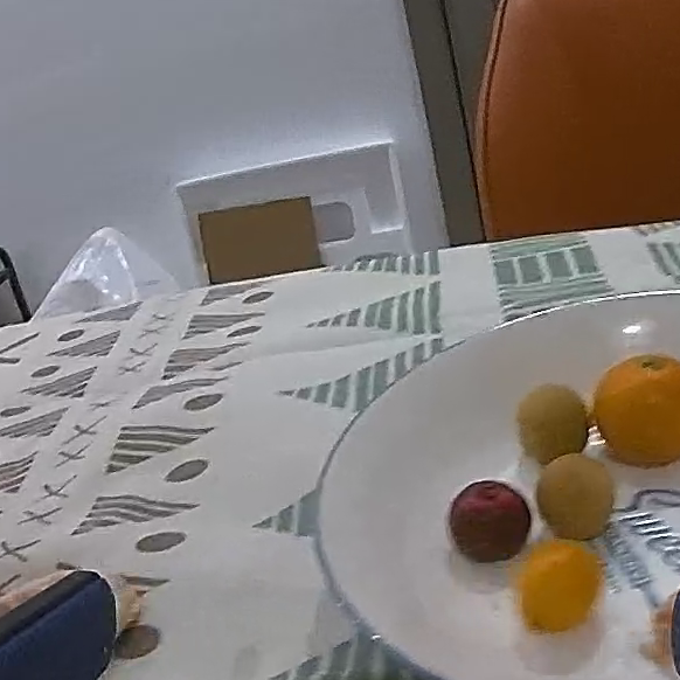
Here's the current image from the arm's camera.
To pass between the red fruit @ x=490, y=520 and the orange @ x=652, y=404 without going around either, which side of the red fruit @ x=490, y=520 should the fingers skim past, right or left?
Right
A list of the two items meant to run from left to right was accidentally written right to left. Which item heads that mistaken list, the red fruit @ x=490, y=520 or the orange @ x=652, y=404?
The orange
